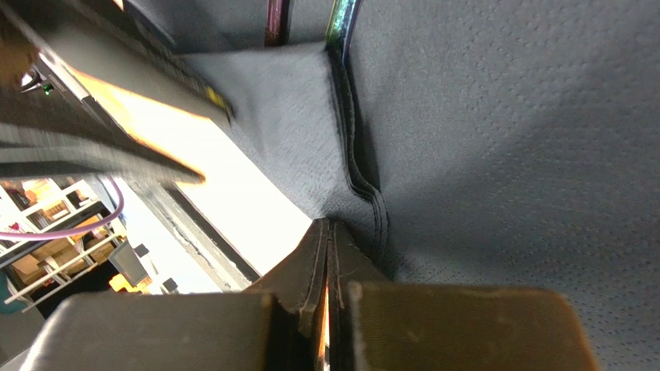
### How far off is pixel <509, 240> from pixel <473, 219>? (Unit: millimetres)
About 10 mm, straight-line.

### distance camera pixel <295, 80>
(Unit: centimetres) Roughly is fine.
Looks like 11 cm.

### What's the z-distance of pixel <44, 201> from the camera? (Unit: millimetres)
Around 3546 mm.

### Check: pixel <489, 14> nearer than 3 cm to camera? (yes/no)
No

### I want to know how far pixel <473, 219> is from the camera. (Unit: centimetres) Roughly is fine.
Roughly 10 cm.

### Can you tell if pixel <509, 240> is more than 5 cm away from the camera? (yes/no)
Yes

